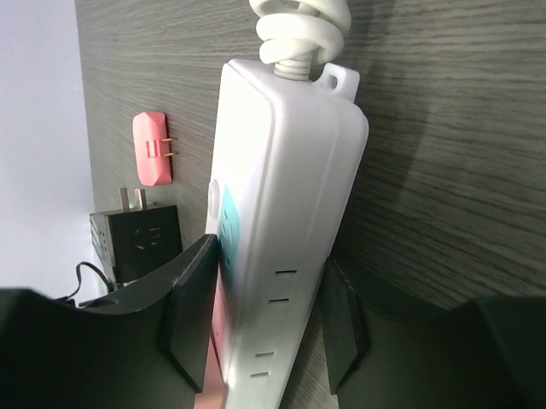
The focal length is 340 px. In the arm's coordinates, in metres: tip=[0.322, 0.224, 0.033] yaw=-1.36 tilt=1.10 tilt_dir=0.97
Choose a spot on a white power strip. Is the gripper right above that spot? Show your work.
White power strip: pixel (291, 140)
Going straight down, the gripper lands at: (304, 236)
Error right in the image ≈ 0.043 m (measured in the arm's xy plane; from this camera angle, the point appears left of the landing spot)
Error up in the image ≈ 0.045 m
Image right, in the arm's axes = (cos(yaw), sin(yaw)) = (cos(-1.36), sin(-1.36)) = (0.209, -0.978)
Image up, in the arm's axes = (-sin(yaw), cos(yaw)) = (0.978, 0.209)
Move = error right × image right + error up × image up = 0.043 × (0.209, -0.978) + 0.045 × (0.978, 0.209) = (0.053, -0.033) m
New position = tip + move = (0.322, 0.224) + (0.053, -0.033) = (0.375, 0.191) m
Length of the move = √(0.053² + (-0.033)²) = 0.062 m
Lined up (within 0.02 m)? 0.062 ≥ 0.02, so no
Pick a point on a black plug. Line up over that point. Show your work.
Black plug: pixel (135, 240)
Going straight down, the gripper lands at: (304, 236)
Error right in the image ≈ -0.167 m
Error up in the image ≈ -0.036 m
Image right, in the arm's axes = (cos(yaw), sin(yaw)) = (cos(-1.36), sin(-1.36)) = (0.209, -0.978)
Image up, in the arm's axes = (-sin(yaw), cos(yaw)) = (0.978, 0.209)
Move = error right × image right + error up × image up = -0.167 × (0.209, -0.978) + (-0.036) × (0.978, 0.209) = (-0.070, 0.156) m
New position = tip + move = (0.322, 0.224) + (-0.070, 0.156) = (0.252, 0.380) m
Length of the move = √((-0.070)² + 0.156²) = 0.171 m
Lined up already (within 0.02 m)? 0.171 ≥ 0.02, so no
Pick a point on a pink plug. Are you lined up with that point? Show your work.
Pink plug: pixel (152, 142)
Going straight down, the gripper lands at: (304, 236)
Error right in the image ≈ -0.175 m
Error up in the image ≈ 0.046 m
Image right, in the arm's axes = (cos(yaw), sin(yaw)) = (cos(-1.36), sin(-1.36)) = (0.209, -0.978)
Image up, in the arm's axes = (-sin(yaw), cos(yaw)) = (0.978, 0.209)
Move = error right × image right + error up × image up = -0.175 × (0.209, -0.978) + 0.046 × (0.978, 0.209) = (0.008, 0.181) m
New position = tip + move = (0.322, 0.224) + (0.008, 0.181) = (0.330, 0.405) m
Length of the move = √(0.008² + 0.181²) = 0.181 m
Lined up (within 0.02 m)? 0.181 ≥ 0.02, so no
